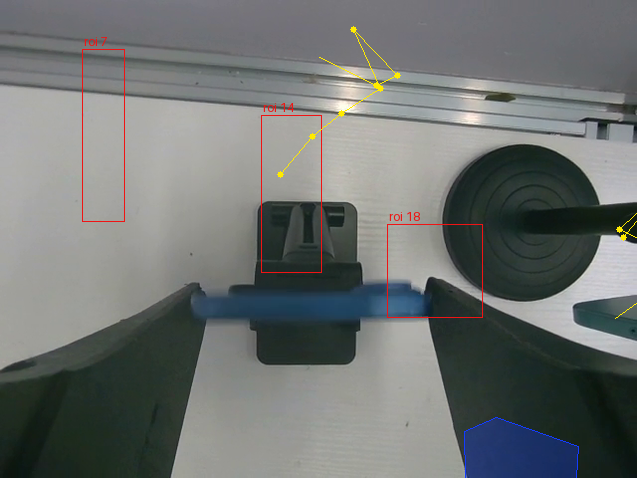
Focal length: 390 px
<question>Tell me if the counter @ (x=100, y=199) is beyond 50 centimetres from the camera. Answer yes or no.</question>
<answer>no</answer>
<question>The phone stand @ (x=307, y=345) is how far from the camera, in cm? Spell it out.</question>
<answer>twenty-seven centimetres</answer>
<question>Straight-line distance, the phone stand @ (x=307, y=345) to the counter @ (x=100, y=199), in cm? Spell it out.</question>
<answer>eighteen centimetres</answer>
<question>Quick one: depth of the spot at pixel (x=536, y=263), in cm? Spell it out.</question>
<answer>twenty-seven centimetres</answer>
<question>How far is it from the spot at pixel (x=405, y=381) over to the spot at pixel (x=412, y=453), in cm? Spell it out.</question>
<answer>five centimetres</answer>
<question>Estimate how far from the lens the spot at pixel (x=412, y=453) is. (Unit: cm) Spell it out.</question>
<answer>twenty-eight centimetres</answer>
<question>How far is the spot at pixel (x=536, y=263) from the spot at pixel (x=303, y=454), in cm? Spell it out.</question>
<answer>twenty-one centimetres</answer>
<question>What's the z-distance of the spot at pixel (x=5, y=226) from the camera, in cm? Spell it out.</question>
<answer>twenty-seven centimetres</answer>
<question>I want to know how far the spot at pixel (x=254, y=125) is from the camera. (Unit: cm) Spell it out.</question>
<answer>twenty-eight centimetres</answer>
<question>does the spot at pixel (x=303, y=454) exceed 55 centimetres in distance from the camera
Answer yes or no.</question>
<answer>no</answer>
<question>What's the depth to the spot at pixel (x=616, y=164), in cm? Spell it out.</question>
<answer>twenty-nine centimetres</answer>
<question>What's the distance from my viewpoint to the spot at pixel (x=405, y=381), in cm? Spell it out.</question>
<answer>twenty-eight centimetres</answer>
